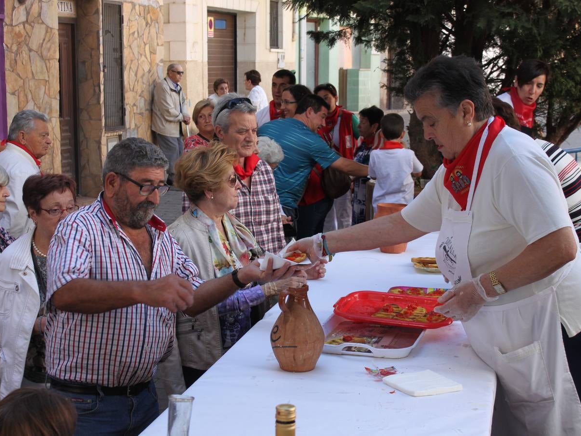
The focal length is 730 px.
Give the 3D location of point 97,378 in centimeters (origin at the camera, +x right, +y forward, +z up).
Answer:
(-65, 244, -53)

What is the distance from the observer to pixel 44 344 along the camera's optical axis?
3146 mm

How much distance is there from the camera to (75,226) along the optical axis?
7.73 ft

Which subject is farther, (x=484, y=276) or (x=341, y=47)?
(x=341, y=47)

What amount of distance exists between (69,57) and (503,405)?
8894mm

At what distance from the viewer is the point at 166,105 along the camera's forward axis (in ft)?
37.5

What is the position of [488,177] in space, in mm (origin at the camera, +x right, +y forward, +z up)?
(661, 2412, 135)

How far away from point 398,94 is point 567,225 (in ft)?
16.6

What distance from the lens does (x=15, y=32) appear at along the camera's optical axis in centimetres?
809

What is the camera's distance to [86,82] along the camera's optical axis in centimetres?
1033

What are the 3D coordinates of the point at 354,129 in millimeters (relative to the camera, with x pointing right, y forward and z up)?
(619, 7057, 864)

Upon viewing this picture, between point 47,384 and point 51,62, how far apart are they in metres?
6.63

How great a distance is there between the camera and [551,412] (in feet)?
8.25

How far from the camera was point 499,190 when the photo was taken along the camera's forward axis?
237 cm

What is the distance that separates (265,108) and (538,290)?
5.20 metres

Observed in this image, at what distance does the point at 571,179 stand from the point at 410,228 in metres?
0.75

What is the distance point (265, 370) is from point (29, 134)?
301cm

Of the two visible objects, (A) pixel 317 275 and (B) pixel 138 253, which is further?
(A) pixel 317 275

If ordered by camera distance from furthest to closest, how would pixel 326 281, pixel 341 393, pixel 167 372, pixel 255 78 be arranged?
1. pixel 255 78
2. pixel 326 281
3. pixel 167 372
4. pixel 341 393

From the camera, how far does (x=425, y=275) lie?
12.3 ft

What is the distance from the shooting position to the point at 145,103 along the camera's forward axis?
11523mm

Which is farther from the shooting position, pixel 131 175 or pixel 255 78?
pixel 255 78

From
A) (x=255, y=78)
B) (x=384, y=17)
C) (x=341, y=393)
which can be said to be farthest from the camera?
(x=255, y=78)
